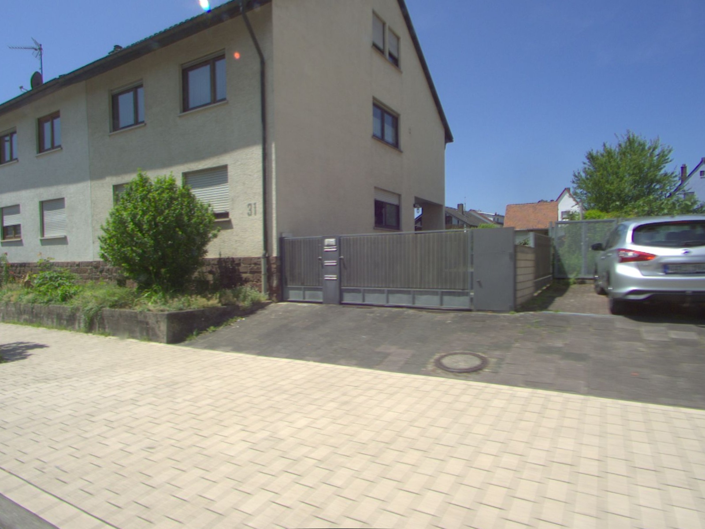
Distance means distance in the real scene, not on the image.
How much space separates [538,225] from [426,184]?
1597 inches

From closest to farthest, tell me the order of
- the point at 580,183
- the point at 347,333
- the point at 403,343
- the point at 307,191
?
the point at 403,343 < the point at 347,333 < the point at 307,191 < the point at 580,183

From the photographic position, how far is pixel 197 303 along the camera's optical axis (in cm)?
853

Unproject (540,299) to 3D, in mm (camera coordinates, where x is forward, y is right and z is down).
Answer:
(8930, 3821, 697)

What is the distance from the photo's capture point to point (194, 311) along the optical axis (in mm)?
8247

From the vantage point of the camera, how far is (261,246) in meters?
10.4

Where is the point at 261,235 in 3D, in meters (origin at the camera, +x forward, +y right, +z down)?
(10.35, -2.21, -0.67)

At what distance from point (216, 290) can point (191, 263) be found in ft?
3.56

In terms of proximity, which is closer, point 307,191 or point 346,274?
point 346,274

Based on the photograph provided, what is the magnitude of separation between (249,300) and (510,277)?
534 centimetres

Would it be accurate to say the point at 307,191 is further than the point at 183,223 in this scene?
Yes

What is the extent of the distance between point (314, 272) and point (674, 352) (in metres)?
6.48

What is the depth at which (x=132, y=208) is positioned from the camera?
907 centimetres

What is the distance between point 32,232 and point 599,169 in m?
29.2

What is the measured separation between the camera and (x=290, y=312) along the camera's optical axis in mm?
9113

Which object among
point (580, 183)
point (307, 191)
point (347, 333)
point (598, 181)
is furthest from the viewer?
point (580, 183)

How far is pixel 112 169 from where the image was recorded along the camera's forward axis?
529 inches

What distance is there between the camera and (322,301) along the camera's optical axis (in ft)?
31.4

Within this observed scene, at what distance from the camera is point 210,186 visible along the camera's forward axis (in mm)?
11365

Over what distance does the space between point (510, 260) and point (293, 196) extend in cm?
542

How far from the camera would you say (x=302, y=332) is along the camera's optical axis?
7.65 m

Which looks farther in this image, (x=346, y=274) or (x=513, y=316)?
(x=346, y=274)

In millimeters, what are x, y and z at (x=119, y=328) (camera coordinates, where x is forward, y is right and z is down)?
(8545, -4690, 1237)
